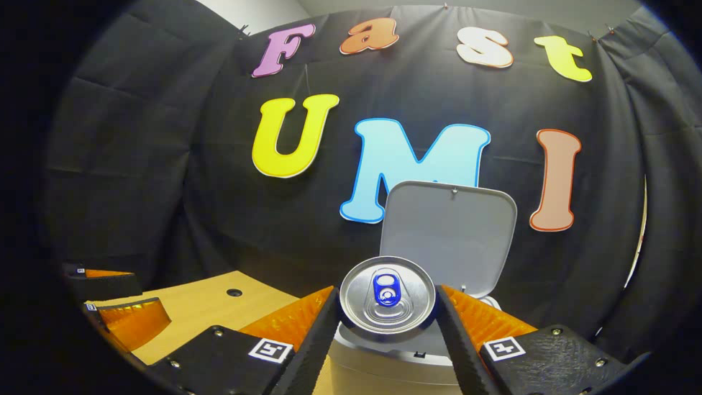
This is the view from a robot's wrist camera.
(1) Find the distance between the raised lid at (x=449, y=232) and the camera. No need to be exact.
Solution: 28 cm
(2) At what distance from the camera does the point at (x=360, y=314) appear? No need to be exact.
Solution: 12 cm
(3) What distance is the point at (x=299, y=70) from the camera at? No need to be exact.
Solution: 71 cm
